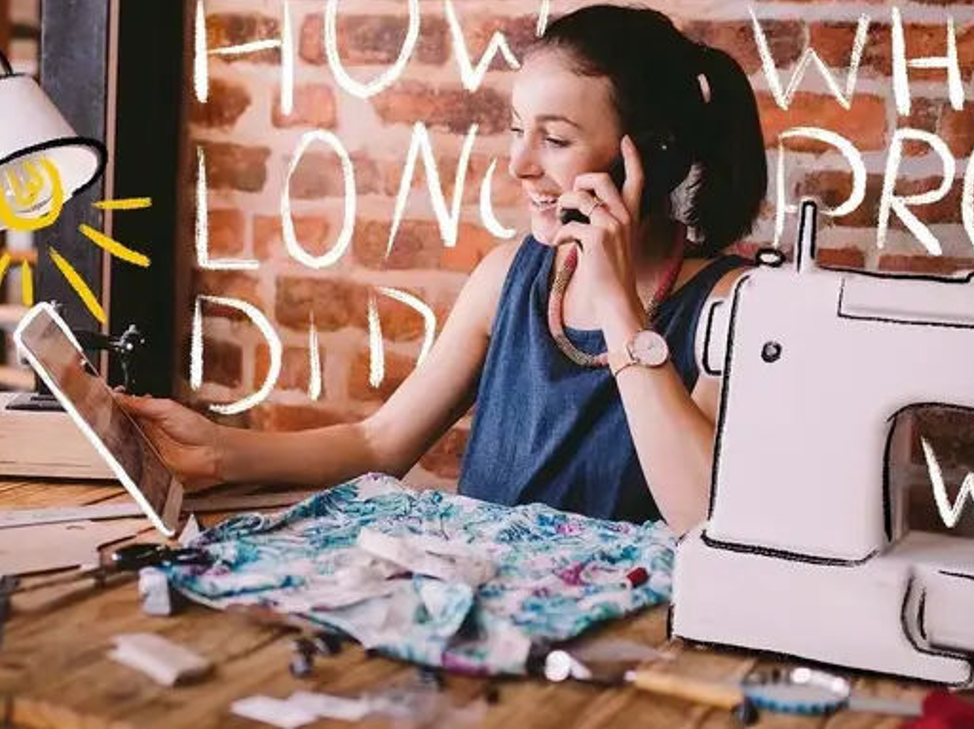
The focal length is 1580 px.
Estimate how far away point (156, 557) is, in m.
1.585
